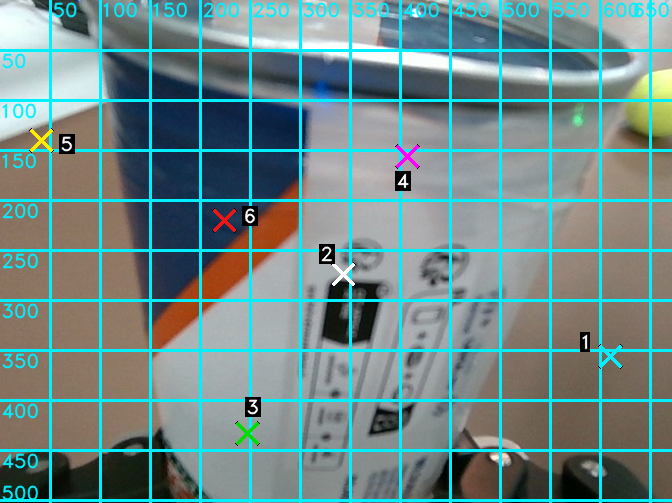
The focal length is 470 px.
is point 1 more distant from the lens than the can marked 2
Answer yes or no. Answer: Yes.
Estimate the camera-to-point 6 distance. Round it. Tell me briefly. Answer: 3 inches or so.
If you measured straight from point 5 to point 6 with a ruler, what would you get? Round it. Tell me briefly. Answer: Straight line: 17 inches.
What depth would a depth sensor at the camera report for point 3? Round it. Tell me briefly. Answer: 4 inches.
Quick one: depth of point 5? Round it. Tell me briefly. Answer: Maybe 16 inches.
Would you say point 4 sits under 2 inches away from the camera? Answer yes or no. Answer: No.
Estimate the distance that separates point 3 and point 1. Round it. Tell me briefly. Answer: Estimated: 10 inches.
